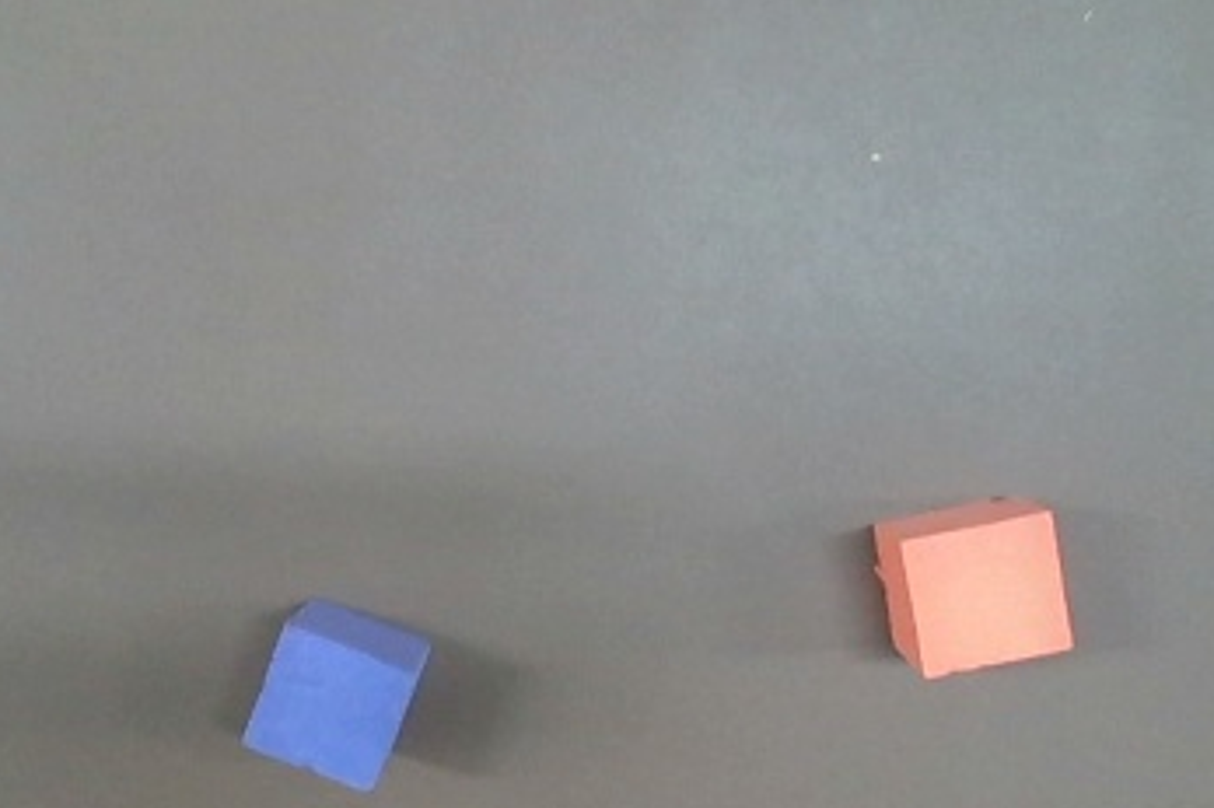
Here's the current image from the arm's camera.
With the photo rotated by one half turn, is the orange block at (970, 571) to the left or right of the cube at (348, 666)?
(A) left
(B) right
=> A
Should a planner that only sees the left half of the picture be able to grasp the orange block at (970, 571)?
(A) no
(B) yes
=> A
